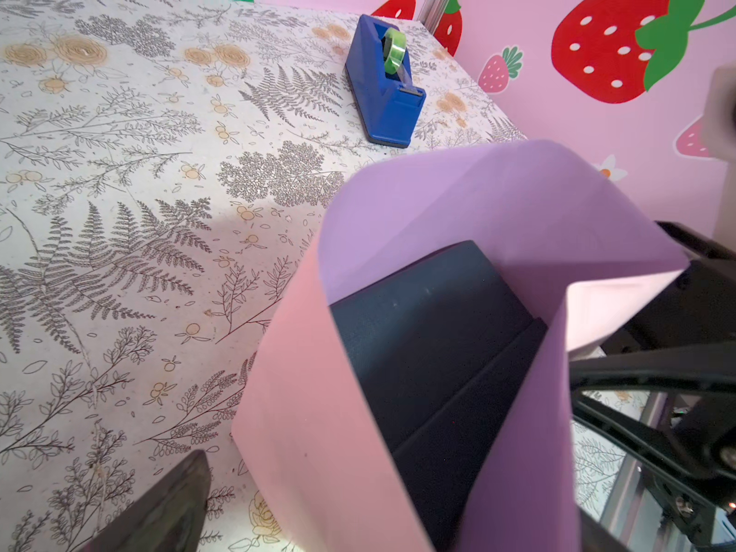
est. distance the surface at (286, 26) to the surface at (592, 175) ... 49.9 cm
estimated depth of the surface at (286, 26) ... 46.5 cm
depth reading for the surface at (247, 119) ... 34.0 cm
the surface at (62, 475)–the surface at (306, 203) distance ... 25.4 cm
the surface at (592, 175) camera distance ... 12.8 cm
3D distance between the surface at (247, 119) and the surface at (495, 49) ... 57.2 cm
